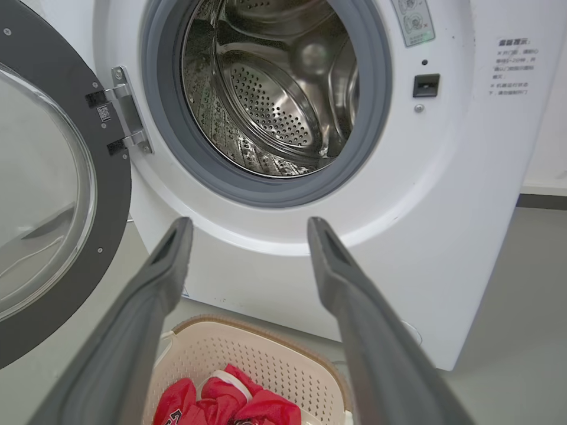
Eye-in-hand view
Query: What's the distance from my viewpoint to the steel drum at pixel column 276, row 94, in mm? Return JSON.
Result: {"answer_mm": 733}
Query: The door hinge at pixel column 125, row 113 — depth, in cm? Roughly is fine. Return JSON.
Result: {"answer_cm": 43}
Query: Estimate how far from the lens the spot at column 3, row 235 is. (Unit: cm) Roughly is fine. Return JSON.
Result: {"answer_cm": 35}
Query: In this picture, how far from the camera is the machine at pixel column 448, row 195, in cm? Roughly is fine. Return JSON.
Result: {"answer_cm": 35}
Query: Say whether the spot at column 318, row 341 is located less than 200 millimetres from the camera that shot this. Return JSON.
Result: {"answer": false}
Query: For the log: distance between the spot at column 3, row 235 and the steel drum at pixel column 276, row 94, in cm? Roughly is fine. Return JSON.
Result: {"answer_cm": 62}
